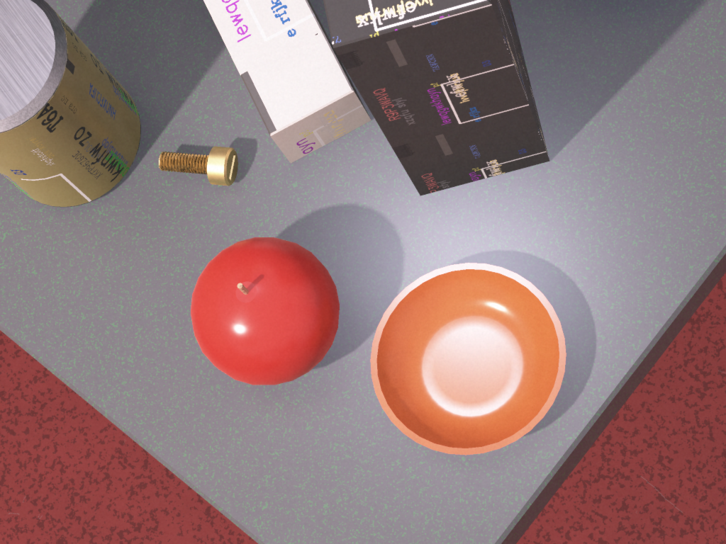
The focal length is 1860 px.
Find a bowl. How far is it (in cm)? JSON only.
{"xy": [468, 358], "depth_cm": 87.2}
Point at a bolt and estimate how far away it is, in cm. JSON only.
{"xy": [209, 165], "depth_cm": 91.5}
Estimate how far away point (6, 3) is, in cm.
86.1
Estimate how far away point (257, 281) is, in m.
0.843
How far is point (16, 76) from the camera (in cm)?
84.8
